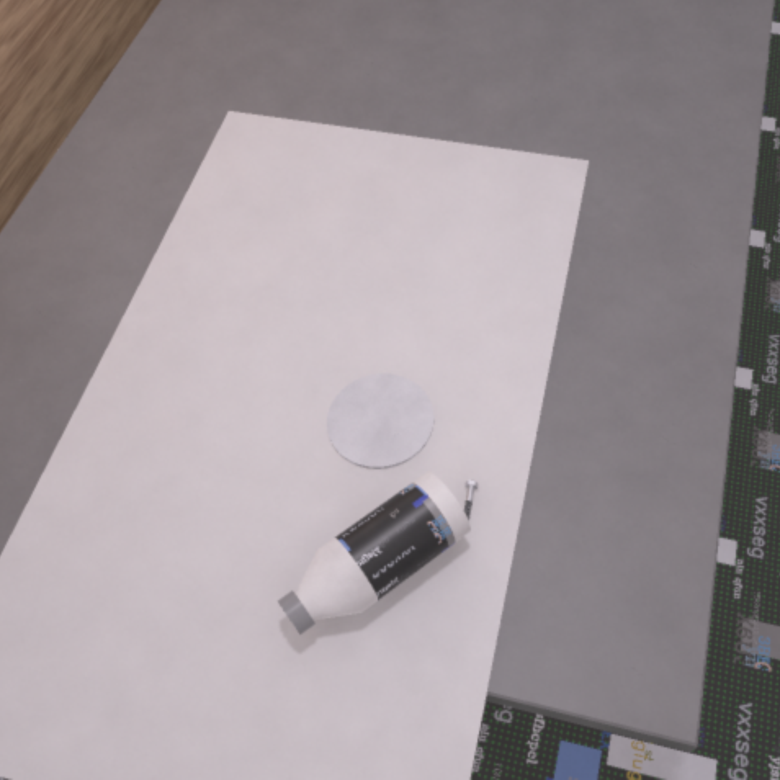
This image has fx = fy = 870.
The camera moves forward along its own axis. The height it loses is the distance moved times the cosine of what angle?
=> approx. 32 deg
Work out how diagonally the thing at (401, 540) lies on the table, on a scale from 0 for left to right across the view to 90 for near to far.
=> approx. 36 deg
